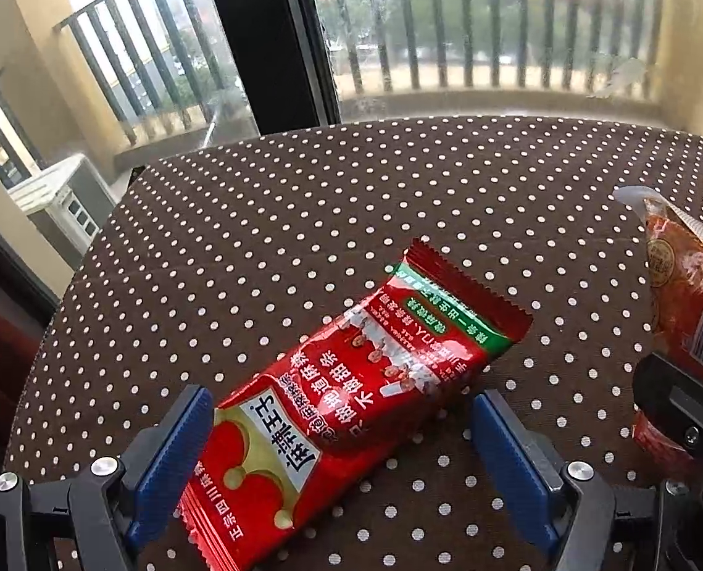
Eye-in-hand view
Of the two, the brown polka-dot tablecloth at column 399, row 199 and the long red snack packet at column 349, row 403, the farther is the brown polka-dot tablecloth.
Measured from the camera, the farther of the point at column 113, row 481 and the point at column 360, row 433 is the point at column 360, row 433.
Along the camera's viewing axis, the point at column 505, row 442 is 84 mm out.
